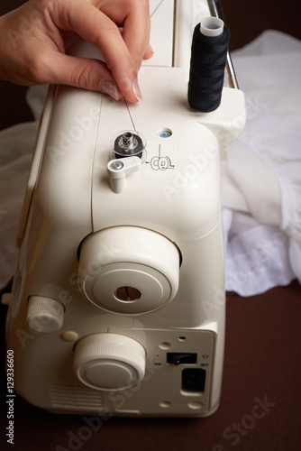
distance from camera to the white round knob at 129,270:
48.0 centimeters
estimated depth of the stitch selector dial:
55.7 centimeters
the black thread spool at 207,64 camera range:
48.3 centimeters
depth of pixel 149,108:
51.7 centimeters
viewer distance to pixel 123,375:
56.8 centimeters
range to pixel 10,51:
54.1 centimeters
